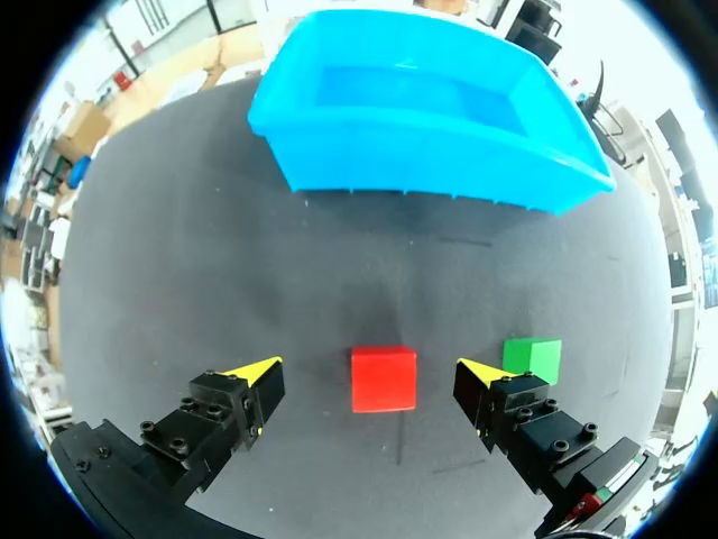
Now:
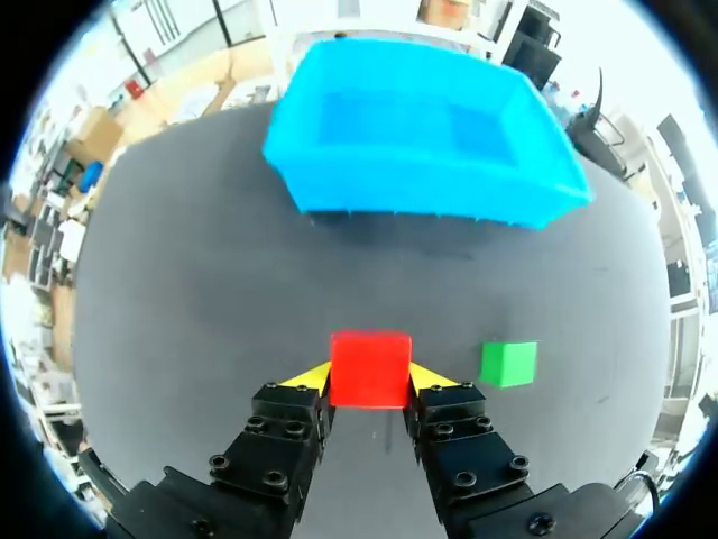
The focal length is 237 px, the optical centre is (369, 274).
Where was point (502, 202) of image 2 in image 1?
[522, 182]
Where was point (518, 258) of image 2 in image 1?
[537, 246]
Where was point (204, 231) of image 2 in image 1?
[187, 219]
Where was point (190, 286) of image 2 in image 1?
[172, 282]
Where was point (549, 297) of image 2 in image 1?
[567, 288]
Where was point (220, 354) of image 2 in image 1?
[206, 357]
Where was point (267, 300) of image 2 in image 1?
[256, 295]
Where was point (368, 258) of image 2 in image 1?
[373, 244]
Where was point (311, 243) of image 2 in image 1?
[306, 227]
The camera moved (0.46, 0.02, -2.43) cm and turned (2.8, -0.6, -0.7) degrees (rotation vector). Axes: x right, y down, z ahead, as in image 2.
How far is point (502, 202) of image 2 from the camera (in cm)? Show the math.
Match in image 1: (522, 182)
Lens distortion: too large to triangulate
Depth ≈ 14.8 cm
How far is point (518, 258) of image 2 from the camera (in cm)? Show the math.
Match in image 1: (537, 246)
Lens distortion: too large to triangulate
Depth ≈ 17.6 cm
